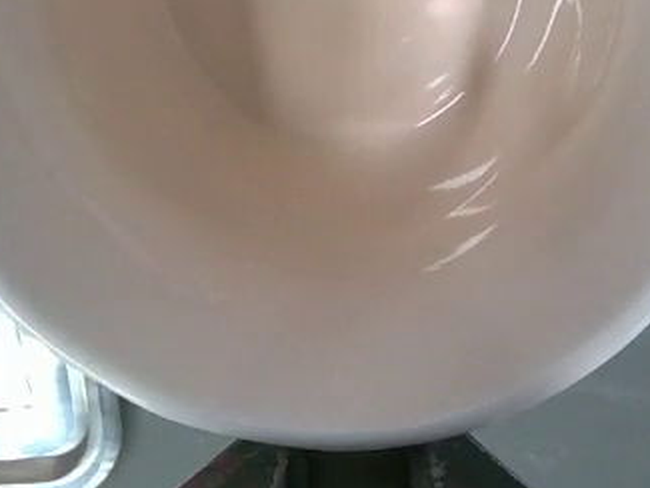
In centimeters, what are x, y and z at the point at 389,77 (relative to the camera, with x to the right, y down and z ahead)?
(1.2, -3.1, 14.9)

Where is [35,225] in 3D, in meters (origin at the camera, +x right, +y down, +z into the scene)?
(-0.035, -0.002, 0.098)

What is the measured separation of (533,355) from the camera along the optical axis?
0.094 metres

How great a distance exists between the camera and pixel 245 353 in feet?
0.338

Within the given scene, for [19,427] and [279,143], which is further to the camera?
[19,427]

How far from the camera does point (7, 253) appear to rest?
0.093 m

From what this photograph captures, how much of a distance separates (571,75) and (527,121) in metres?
0.010

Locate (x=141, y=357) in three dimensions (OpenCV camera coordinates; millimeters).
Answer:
(-22, 14, 96)

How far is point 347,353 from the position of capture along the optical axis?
0.344 ft

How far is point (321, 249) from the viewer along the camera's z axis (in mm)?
125

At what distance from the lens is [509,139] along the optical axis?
4.99 inches

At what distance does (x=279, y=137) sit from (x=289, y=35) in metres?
0.019

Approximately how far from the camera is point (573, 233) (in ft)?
0.338

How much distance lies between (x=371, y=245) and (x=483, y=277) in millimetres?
22

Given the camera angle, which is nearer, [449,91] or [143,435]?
[449,91]

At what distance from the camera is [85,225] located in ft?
0.345

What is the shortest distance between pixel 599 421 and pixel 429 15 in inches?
9.71

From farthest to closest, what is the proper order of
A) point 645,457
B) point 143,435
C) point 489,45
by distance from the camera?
1. point 143,435
2. point 645,457
3. point 489,45

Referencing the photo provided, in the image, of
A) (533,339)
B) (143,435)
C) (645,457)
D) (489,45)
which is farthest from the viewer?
(143,435)

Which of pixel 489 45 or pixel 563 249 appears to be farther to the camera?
pixel 489 45

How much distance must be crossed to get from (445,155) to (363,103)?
22mm

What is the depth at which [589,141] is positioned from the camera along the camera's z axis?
109 mm
